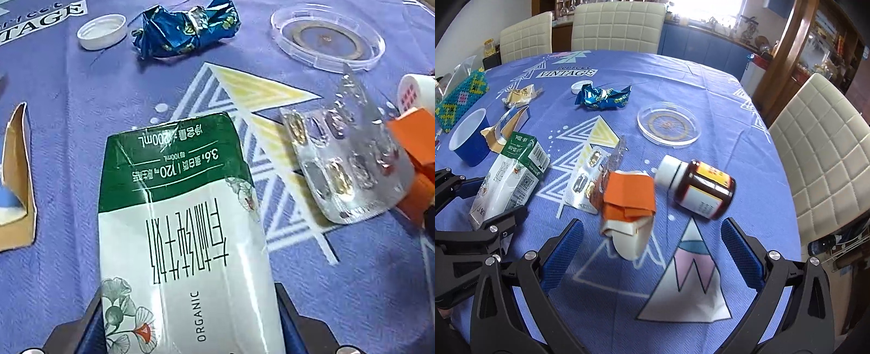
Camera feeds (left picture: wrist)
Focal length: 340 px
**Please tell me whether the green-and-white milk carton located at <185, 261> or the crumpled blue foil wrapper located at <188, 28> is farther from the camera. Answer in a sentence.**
Looking at the green-and-white milk carton located at <185, 261> and the crumpled blue foil wrapper located at <188, 28>, the one further back is the crumpled blue foil wrapper.

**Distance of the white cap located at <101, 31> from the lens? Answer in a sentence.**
The camera is separated from the white cap located at <101, 31> by 9.5 in.

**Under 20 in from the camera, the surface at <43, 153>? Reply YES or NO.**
YES.

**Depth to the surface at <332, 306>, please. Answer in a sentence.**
The depth at the surface at <332, 306> is 5.0 in.

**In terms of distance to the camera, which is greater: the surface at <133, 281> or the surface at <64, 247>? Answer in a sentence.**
Depth comparison of the surface at <133, 281> and the surface at <64, 247>: the farther is the surface at <64, 247>.

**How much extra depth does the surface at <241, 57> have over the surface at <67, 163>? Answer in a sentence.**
The camera's distance to the surface at <241, 57> is greater than its distance to the surface at <67, 163> by 2.1 in.

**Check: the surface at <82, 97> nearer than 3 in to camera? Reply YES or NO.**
NO.

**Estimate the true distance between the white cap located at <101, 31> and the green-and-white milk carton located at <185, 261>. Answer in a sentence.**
The green-and-white milk carton located at <185, 261> lies at a distance from the white cap located at <101, 31> of about 8.5 in.

